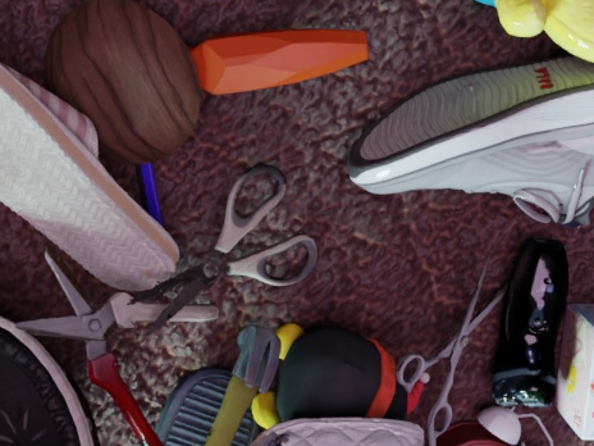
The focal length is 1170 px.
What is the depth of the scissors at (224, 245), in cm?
88.4
